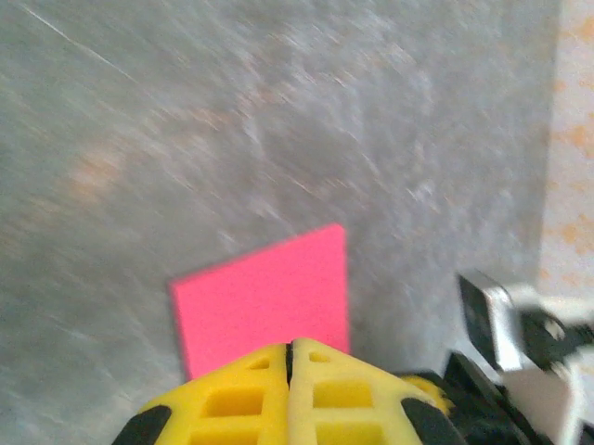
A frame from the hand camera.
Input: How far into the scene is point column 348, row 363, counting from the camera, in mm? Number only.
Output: 76
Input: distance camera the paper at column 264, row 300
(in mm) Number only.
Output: 158
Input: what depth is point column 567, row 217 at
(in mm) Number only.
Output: 531
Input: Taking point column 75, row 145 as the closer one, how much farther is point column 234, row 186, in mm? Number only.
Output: 39
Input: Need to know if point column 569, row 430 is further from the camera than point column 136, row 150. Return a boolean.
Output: True
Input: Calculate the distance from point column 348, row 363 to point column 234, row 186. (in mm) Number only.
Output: 86
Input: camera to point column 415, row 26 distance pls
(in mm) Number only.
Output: 220
